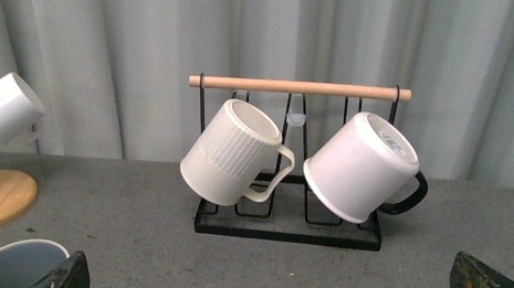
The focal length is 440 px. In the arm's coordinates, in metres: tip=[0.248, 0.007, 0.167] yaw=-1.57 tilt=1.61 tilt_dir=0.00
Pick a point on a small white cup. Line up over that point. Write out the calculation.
Small white cup: pixel (240, 141)
Spot straight below the gripper: below the image
Error right in the image ≈ 0.003 m
Error up in the image ≈ 0.337 m
Image right, in the arm's axes = (cos(yaw), sin(yaw)) = (cos(-1.57), sin(-1.57)) = (0.001, -1.000)
Image up, in the arm's axes = (-sin(yaw), cos(yaw)) = (1.000, 0.001)
Move = error right × image right + error up × image up = 0.003 × (0.001, -1.000) + 0.337 × (1.000, 0.001) = (0.337, -0.003) m
New position = tip + move = (0.248, 0.007) + (0.337, -0.003) = (0.585, 0.004) m
Length of the move = √(0.337² + (-0.003)²) = 0.337 m
Already lined up (within 0.02 m)? 0.337 ≥ 0.02, so no
